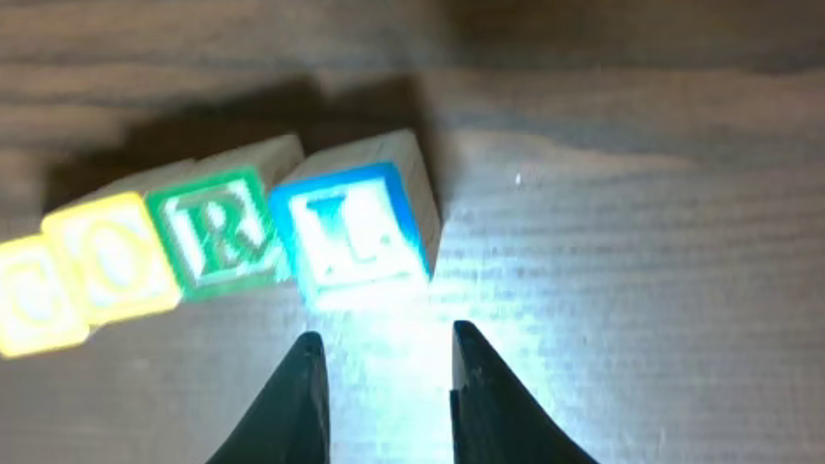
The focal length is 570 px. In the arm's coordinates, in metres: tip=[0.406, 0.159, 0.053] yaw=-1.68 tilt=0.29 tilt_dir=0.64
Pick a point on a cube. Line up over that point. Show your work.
Cube: at (354, 212)
Going straight down, the gripper lands at: (399, 293)
Gap right in the picture ≈ -0.010 m
Gap up in the picture ≈ 0.018 m
Picture right, in the arm's axes = (cos(yaw), sin(yaw)) = (cos(-1.68), sin(-1.68)) = (-0.109, -0.994)
Picture up, in the arm's axes = (-sin(yaw), cos(yaw)) = (0.994, -0.109)
Move = gap right × picture right + gap up × picture up = -0.010 × (-0.109, -0.994) + 0.018 × (0.994, -0.109) = (0.019, 0.008) m
Goal = tip + move = (0.406, 0.159) + (0.019, 0.008) = (0.425, 0.167) m
Length of the move = √(0.019² + 0.008²) = 0.021 m
Lined up already (within 0.02 m)? 0.021 ≥ 0.02, so no
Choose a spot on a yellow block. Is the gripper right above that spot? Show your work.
Yellow block: at (102, 232)
Going straight down, the gripper lands at: (399, 293)
Gap right in the picture ≈ -0.072 m
Gap up in the picture ≈ 0.009 m
Picture right, in the arm's axes = (cos(yaw), sin(yaw)) = (cos(-1.68), sin(-1.68)) = (-0.109, -0.994)
Picture up, in the arm's axes = (-sin(yaw), cos(yaw)) = (0.994, -0.109)
Move = gap right × picture right + gap up × picture up = -0.072 × (-0.109, -0.994) + 0.009 × (0.994, -0.109) = (0.017, 0.071) m
Goal = tip + move = (0.406, 0.159) + (0.017, 0.071) = (0.423, 0.230) m
Length of the move = √(0.017² + 0.071²) = 0.073 m
Lined up (within 0.02 m)? 0.073 ≥ 0.02, so no
